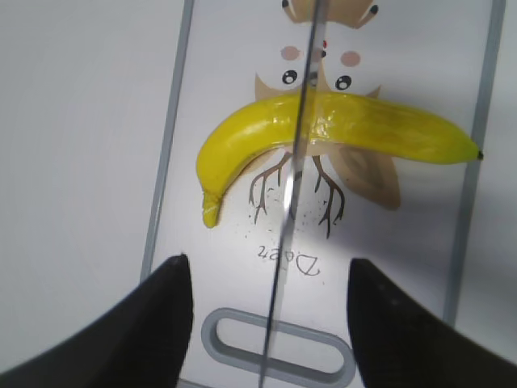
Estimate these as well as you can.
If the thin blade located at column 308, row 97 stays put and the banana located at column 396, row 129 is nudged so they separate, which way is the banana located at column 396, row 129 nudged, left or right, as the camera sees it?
right
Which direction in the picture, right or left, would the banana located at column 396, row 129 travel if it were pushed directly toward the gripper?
left
